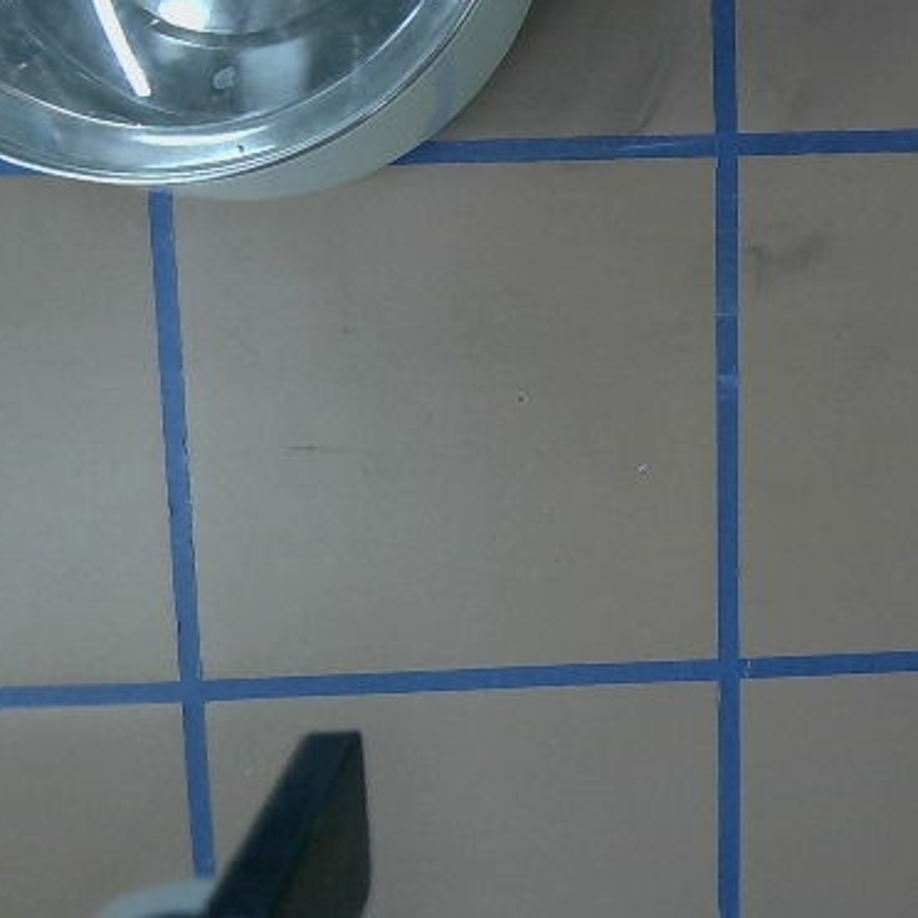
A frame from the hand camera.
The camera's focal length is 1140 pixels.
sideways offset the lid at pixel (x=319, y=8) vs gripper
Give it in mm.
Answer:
112 mm left.
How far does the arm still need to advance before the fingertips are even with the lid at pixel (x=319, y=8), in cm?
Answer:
About 23.1 cm.
